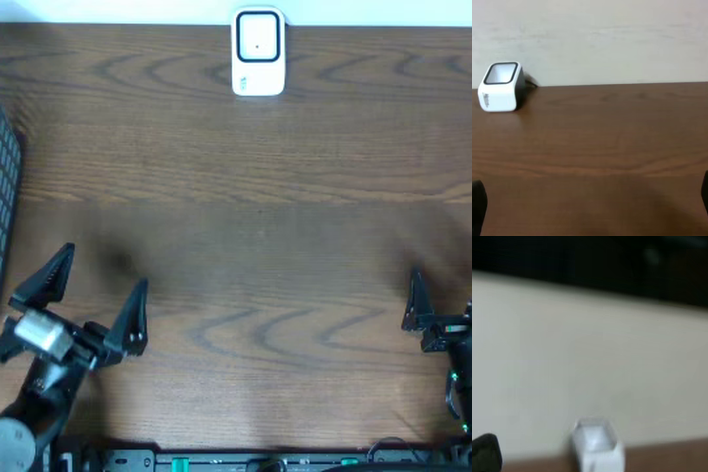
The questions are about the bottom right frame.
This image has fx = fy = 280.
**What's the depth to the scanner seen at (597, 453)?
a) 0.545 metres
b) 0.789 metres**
a) 0.545 metres

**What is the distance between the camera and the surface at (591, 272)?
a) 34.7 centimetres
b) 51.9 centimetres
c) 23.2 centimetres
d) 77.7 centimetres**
d) 77.7 centimetres

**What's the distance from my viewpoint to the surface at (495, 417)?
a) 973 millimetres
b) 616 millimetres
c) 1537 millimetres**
b) 616 millimetres

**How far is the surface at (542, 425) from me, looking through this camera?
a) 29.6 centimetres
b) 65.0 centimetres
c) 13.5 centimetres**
b) 65.0 centimetres

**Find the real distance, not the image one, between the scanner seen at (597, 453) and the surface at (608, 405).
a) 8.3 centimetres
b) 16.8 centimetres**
b) 16.8 centimetres

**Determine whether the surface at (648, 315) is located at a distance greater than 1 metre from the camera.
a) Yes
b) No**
b) No

